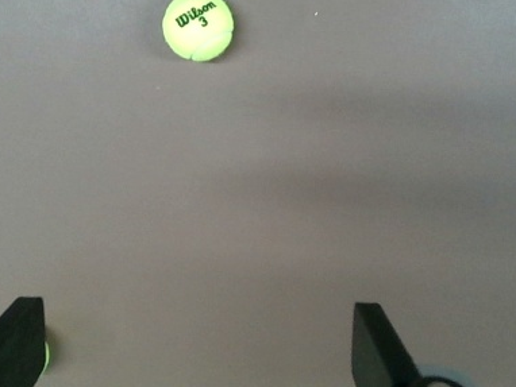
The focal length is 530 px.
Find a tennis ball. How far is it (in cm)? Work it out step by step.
Pixel: (196, 20)
Opposite edges: (162, 26), (233, 26)
Size in pixels = 233 - 162 = 71 px
Physical size ≈ 6.7 cm
Distance = focal length × physical size / size in pixels = 530 × 6.7 / 71 = 50.0 cm
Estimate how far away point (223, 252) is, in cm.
59.3
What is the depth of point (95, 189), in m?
0.578
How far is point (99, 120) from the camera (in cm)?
56.4
